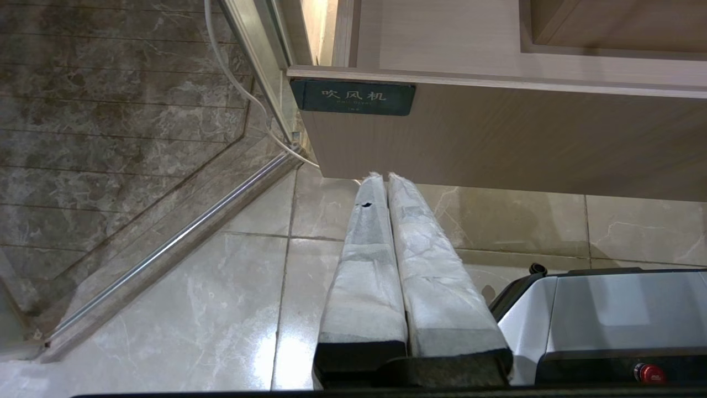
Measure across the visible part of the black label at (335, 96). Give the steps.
Real span ≈ 9.5 cm
Edge pixels: (293, 94), (413, 100)
Span in the image = √((413 − 293)² + (100 − 94)²) = 120 px
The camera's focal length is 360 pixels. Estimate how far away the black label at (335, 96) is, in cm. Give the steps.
Depth = focal length × real span ÷ span in the image = 360 × 9.5 ÷ 120 = 28.5 cm
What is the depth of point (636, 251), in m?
0.672
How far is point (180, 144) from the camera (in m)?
0.729
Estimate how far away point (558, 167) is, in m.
0.404
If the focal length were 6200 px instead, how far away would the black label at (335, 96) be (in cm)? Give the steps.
Depth = focal length × real span ÷ span in the image = 6200 × 9.5 ÷ 120 = 490.8 cm
